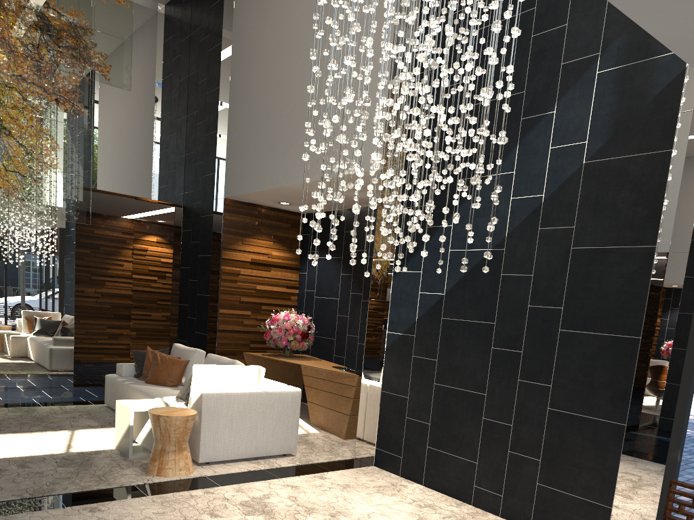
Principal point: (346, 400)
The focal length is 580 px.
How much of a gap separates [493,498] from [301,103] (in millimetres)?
4730

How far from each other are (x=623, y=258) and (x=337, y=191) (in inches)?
73.1

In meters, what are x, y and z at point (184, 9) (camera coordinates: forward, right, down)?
(8.44, -2.35, -5.65)

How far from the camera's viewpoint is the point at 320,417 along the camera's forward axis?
7157mm

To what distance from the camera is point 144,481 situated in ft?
15.1

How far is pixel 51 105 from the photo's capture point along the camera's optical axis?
685cm

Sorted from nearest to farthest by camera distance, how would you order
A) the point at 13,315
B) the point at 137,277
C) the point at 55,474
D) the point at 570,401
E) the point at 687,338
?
the point at 687,338 → the point at 570,401 → the point at 55,474 → the point at 13,315 → the point at 137,277

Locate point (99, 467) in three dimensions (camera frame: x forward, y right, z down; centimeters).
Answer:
(485, -206, 56)

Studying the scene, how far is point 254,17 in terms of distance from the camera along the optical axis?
713 centimetres

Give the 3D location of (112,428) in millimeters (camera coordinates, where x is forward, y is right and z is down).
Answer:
(6181, -2484, 303)

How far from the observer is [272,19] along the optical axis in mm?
6831

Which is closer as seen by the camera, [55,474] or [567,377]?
[567,377]

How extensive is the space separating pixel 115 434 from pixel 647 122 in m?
4.84

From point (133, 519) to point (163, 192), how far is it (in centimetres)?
639

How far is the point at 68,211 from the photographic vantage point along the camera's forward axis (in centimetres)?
715

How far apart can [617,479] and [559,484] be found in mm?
426

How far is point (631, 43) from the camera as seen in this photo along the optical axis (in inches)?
143

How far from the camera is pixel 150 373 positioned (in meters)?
6.72

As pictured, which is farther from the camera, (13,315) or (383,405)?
(13,315)

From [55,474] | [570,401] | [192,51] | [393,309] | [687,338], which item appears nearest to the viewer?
[687,338]

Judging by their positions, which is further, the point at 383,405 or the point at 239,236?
the point at 239,236

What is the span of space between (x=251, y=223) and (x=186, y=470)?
4541 mm

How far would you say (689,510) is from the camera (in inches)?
136
